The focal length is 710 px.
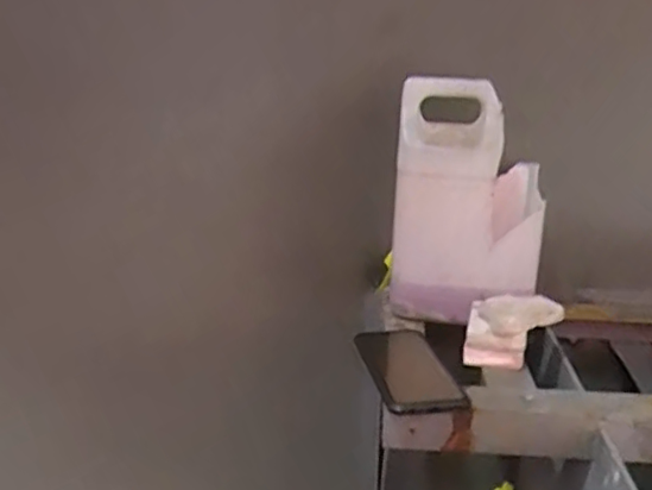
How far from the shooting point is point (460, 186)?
32.39 inches

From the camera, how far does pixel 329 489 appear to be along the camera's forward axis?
4.059 ft

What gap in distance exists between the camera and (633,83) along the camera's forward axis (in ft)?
2.944

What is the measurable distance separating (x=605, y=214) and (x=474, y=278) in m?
0.221

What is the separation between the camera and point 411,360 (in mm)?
861

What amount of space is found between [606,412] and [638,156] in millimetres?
381

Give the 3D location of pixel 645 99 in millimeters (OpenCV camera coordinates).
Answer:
(404, -184, 900)

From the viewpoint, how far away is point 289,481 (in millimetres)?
1267

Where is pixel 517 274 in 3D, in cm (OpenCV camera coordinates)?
(23.0, 3.5, 85.3)

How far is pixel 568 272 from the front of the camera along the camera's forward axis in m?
0.962

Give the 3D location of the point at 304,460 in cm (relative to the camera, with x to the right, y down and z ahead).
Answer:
(-3.8, 38.4, 126.2)

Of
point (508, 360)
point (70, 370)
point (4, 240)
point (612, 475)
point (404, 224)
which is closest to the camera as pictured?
point (612, 475)

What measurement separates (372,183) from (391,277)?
23.1cm

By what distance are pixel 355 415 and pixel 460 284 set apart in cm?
43.7

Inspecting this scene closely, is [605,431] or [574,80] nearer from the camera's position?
[605,431]

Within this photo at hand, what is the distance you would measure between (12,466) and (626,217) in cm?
114.6

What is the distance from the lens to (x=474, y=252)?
85.5 cm

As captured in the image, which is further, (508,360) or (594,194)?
(594,194)

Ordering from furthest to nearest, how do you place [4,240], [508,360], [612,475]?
[4,240], [508,360], [612,475]

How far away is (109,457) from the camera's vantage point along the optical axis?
1268 mm

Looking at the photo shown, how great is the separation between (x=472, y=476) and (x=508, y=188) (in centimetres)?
43.7

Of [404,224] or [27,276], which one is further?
[27,276]

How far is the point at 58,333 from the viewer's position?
46.00 inches
